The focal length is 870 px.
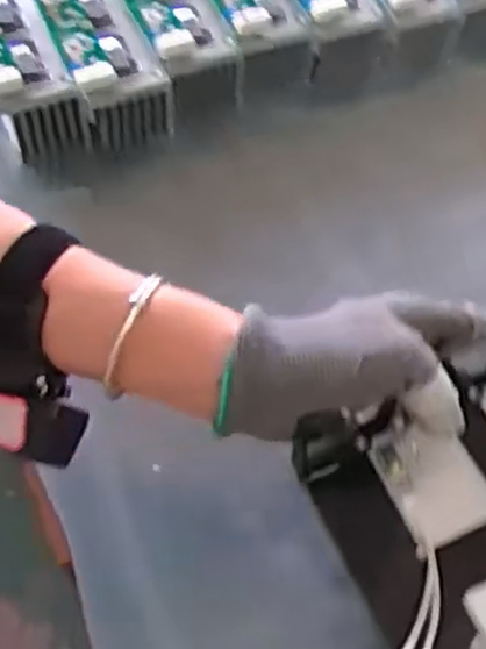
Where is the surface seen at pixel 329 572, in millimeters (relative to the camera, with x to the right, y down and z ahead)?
(42, 120, 432)

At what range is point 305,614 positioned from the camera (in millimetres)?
425

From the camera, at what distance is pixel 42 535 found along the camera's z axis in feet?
3.817

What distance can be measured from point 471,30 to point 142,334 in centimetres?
38.4

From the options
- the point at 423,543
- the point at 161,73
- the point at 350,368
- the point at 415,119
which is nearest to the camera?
the point at 350,368

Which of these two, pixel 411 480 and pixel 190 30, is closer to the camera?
pixel 411 480

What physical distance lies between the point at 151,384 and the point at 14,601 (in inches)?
33.35

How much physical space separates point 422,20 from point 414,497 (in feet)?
1.175

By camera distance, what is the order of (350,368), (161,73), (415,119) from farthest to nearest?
1. (415,119)
2. (161,73)
3. (350,368)

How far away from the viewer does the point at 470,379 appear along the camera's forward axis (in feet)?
1.409

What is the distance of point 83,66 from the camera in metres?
0.534

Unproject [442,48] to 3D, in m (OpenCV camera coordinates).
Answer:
(0.145, -0.201, 0.614)

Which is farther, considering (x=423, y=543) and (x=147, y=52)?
(x=147, y=52)

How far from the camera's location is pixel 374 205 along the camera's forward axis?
578mm

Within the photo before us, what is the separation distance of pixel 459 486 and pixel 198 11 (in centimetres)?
36.0

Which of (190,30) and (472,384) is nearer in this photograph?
(472,384)

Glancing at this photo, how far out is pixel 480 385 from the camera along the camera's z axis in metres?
0.432

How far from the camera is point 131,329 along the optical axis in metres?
0.379

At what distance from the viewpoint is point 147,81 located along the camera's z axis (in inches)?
21.71

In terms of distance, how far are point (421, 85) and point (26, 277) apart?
0.357m

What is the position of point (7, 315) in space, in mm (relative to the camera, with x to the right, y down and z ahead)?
(-105, -4, 390)

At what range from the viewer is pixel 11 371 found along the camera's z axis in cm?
40.8

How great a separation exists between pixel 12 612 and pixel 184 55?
0.827 metres
